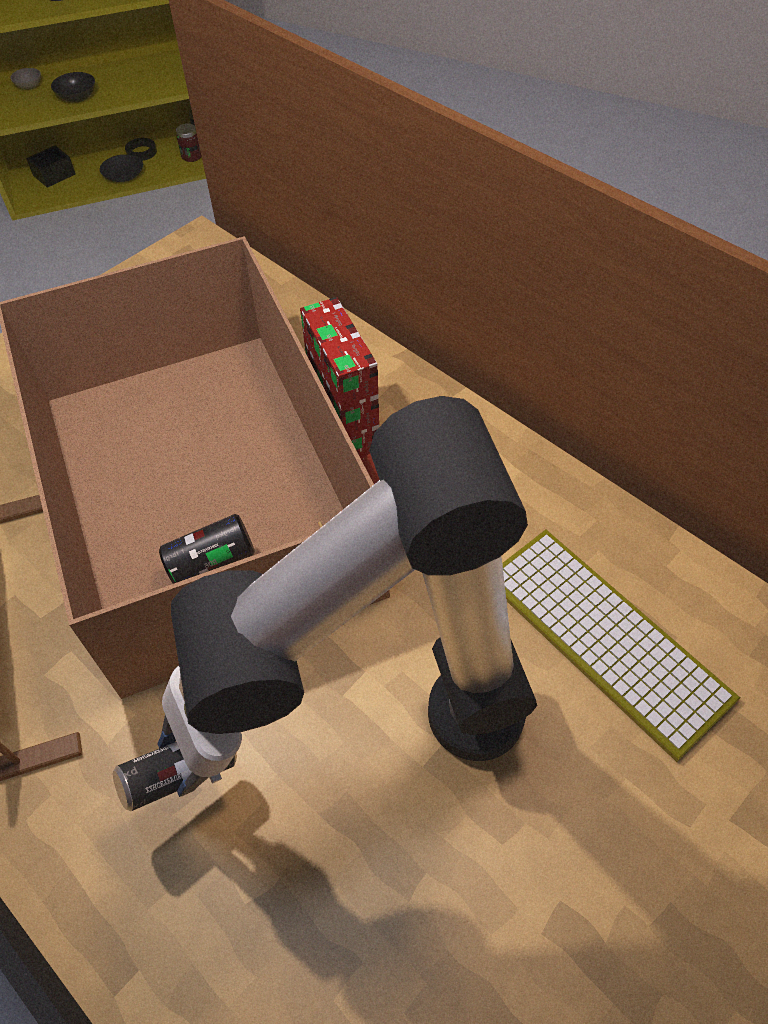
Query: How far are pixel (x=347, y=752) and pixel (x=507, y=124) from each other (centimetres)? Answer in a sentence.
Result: Pixel (x=347, y=752) and pixel (x=507, y=124) sit about 274.1 cm from each other.
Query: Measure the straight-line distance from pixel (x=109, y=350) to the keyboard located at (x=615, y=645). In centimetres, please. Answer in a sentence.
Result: distance from pixel (x=109, y=350) to the keyboard located at (x=615, y=645) is roughly 95.4 cm
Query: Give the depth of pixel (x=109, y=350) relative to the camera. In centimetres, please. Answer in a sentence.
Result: Relative to the camera, pixel (x=109, y=350) sits at a depth of 142.6 cm.
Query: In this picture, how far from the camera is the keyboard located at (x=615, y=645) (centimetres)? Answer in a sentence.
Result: By my estimate, the keyboard located at (x=615, y=645) is 115.8 cm from the camera.
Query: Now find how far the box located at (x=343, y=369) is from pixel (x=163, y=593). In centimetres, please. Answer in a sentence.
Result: The distance from pixel (x=163, y=593) to the box located at (x=343, y=369) is 41.4 cm.
